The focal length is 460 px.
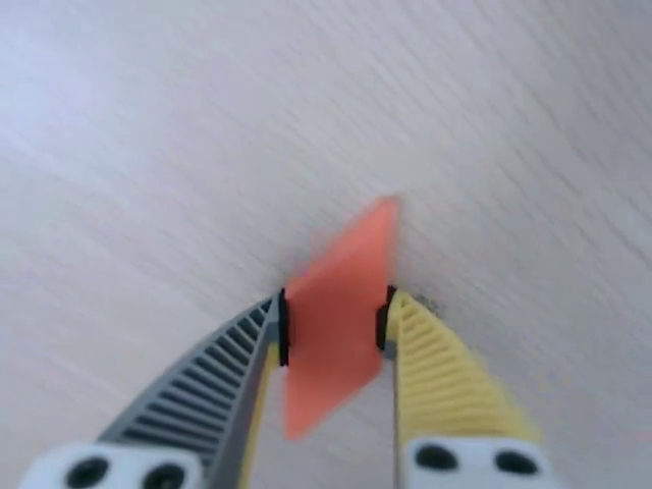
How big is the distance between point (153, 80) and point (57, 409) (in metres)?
0.093

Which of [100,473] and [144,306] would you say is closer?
[100,473]

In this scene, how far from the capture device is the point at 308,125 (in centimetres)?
9.6

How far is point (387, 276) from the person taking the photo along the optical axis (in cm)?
11.1

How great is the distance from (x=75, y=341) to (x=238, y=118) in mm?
71

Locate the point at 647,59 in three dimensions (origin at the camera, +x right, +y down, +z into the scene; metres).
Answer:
(0.065, -0.035, 0.090)

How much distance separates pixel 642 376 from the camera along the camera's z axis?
12.1 centimetres

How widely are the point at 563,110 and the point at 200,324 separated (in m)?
0.094

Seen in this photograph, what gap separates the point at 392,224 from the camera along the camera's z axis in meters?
0.105

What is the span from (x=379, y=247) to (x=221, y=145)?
0.137ft

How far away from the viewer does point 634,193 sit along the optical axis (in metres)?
0.101

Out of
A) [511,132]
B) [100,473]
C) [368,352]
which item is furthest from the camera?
[368,352]

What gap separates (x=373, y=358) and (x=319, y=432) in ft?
0.098

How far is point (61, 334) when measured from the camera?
0.381 feet

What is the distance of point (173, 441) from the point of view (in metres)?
0.079

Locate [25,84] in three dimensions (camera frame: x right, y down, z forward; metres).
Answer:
(-0.057, -0.030, 0.091)

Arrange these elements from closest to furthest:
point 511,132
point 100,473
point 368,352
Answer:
point 100,473 < point 511,132 < point 368,352

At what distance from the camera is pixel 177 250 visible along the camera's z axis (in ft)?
0.349

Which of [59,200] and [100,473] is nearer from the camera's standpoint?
[100,473]

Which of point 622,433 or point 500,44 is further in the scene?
point 622,433

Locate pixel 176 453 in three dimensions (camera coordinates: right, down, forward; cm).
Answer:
(-2.2, 3.4, 7.3)

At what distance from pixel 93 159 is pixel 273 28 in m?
0.046

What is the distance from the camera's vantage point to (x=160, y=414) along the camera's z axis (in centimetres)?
8.4
